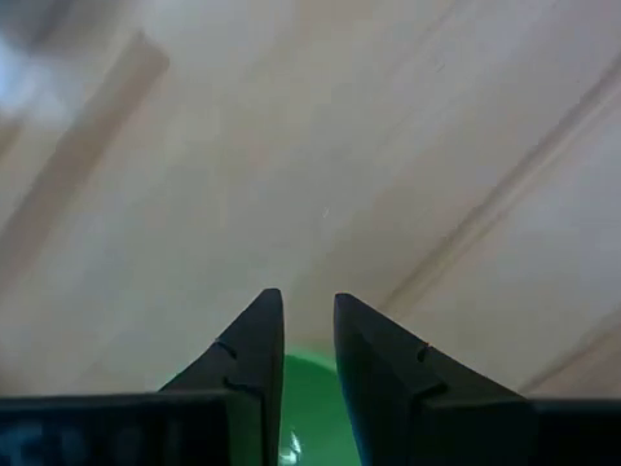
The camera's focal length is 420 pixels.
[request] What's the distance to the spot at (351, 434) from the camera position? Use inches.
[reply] 6.8
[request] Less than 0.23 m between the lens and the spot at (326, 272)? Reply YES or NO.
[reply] YES
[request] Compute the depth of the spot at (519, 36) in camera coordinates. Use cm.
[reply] 15.8
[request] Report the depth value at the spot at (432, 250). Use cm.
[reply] 16.5
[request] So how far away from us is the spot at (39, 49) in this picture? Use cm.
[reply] 20.1
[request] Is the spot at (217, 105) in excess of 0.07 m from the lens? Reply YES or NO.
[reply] YES
